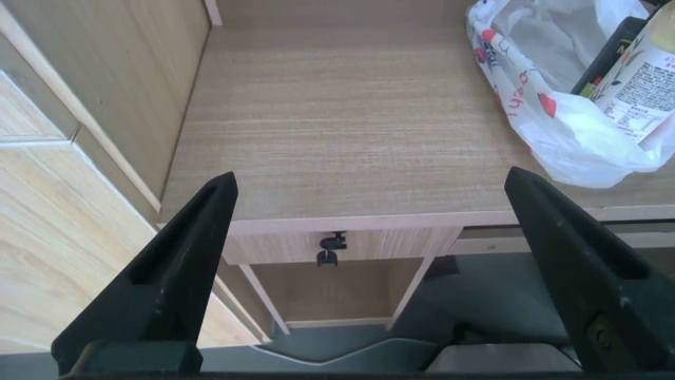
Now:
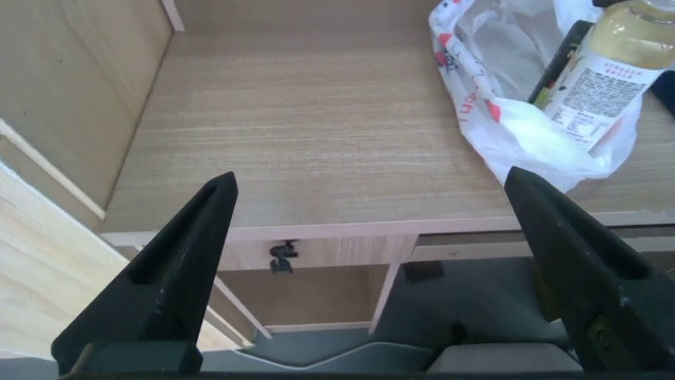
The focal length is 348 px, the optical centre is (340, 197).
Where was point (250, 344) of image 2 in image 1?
[268, 340]
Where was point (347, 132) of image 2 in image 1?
[393, 126]
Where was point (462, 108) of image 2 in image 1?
[510, 102]
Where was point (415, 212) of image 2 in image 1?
[467, 204]
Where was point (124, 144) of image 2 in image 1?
[174, 136]
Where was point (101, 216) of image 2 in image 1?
[157, 207]
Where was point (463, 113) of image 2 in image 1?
[512, 107]
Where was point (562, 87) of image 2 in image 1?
[616, 81]
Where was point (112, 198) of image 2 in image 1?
[166, 190]
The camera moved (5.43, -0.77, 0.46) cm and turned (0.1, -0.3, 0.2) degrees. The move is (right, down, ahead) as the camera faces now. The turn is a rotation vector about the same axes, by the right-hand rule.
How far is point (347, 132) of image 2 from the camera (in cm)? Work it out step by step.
Match in image 1: (393, 126)
Lens distortion: small
With the camera's turn undone = (393, 126) rotated by (-0.1, 0.3, -0.2) degrees = (395, 126)
Disparity in x = 395 - 347 = 48 px
Pixels from centre = 395 - 340 = 55 px
Depth = (focal length × move right - pixels from centre × move ahead) / disparity = (348 × 5.43 - 55 × 0.46) / 48 = (1889.64 - 25.3) / 48 = 1864.34 / 48 = 38.8 cm
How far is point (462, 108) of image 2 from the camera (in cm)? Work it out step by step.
Match in image 1: (510, 102)
Lens distortion: small
With the camera's turn undone = (510, 102) rotated by (-0.1, 0.3, -0.2) degrees = (512, 102)
Disparity in x = 512 - 462 = 50 px
Pixels from centre = 512 - 340 = 172 px
Depth = (focal length × move right - pixels from centre × move ahead) / disparity = (348 × 5.43 - 172 × 0.46) / 50 = (1889.64 - 79.12) / 50 = 1810.52 / 50 = 36.2 cm
